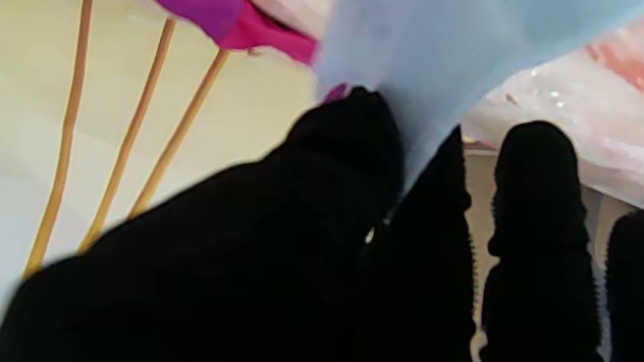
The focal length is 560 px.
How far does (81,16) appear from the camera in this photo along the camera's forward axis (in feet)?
2.20

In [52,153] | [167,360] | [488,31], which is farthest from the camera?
[52,153]

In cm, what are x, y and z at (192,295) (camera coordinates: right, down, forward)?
(-1.5, 1.3, 6.6)

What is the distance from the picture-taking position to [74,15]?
672mm

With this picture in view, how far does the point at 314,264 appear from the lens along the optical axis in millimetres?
72

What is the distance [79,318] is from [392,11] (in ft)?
0.27

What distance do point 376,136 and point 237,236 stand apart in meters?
0.04

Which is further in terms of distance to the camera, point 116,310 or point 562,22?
point 562,22

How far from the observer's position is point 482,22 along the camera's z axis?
0.11m

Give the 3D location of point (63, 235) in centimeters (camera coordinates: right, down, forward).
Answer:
(-27.5, 6.0, 63.8)

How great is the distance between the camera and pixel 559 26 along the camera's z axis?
109 mm

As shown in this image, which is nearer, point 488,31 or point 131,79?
point 488,31

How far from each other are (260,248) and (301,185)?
0.01m

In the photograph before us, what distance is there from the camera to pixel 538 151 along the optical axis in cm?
12.6

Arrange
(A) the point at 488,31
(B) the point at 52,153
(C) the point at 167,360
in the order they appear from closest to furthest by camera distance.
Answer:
(C) the point at 167,360, (A) the point at 488,31, (B) the point at 52,153

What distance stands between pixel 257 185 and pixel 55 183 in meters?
0.63

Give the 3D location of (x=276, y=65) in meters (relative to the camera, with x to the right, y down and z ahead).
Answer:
(-0.046, -0.126, 0.642)

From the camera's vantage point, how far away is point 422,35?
4.44 inches

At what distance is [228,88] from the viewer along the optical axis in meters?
0.64

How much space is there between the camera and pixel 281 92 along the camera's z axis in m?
0.63

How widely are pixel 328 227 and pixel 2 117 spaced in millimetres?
680

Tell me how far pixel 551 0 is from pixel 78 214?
0.62 metres

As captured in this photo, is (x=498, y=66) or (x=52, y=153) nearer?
(x=498, y=66)
